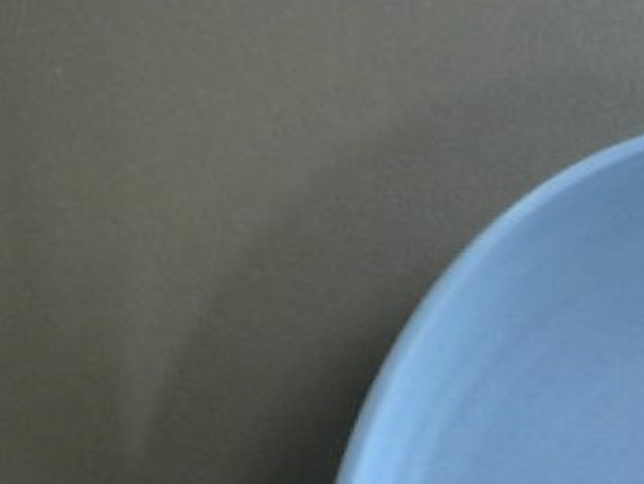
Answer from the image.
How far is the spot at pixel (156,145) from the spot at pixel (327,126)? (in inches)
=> It's about 1.4 inches.
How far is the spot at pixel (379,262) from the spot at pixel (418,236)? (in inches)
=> It's about 0.4 inches.
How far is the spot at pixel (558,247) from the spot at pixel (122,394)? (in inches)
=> It's about 3.4 inches.
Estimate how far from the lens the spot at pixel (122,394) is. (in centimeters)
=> Roughly 18.8 centimeters from the viewpoint.
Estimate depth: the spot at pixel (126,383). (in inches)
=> 7.4 inches from the camera.
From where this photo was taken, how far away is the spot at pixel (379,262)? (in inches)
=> Its depth is about 8.2 inches.
